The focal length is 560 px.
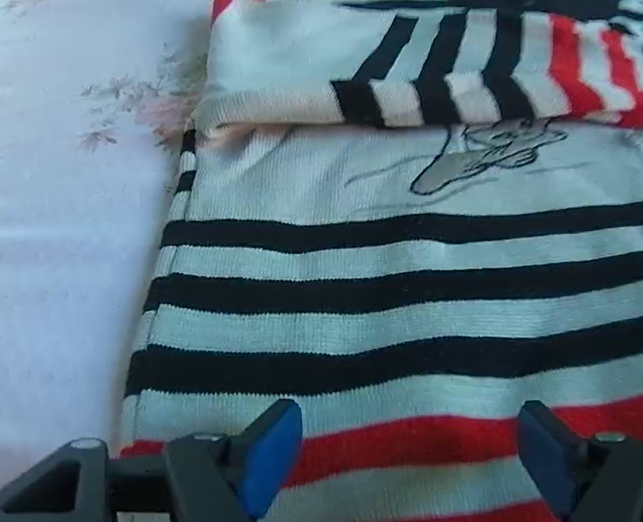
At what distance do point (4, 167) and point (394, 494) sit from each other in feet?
0.959

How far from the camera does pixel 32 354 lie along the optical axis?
20.3 cm

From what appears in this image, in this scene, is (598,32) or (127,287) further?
(598,32)

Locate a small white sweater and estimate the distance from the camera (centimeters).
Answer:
[501,296], 20.2 centimeters

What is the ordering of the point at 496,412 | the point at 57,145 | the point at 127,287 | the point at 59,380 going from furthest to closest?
the point at 57,145, the point at 127,287, the point at 59,380, the point at 496,412

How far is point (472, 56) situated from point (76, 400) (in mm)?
273

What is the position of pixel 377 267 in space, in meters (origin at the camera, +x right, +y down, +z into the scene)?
(0.022, 0.003, 0.219)

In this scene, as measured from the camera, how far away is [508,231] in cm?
22.5

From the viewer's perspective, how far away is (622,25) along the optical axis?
13.81 inches

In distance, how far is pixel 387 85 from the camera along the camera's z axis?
0.870ft

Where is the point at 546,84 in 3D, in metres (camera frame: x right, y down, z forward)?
(0.116, -0.095, 0.270)

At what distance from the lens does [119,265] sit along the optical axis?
23.2 centimetres

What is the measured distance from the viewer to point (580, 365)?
17.6cm

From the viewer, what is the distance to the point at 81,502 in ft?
0.250

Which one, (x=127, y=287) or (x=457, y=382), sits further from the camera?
(x=127, y=287)

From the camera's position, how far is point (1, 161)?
308 mm

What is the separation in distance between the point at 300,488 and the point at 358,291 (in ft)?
0.262

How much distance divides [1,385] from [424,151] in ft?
0.718
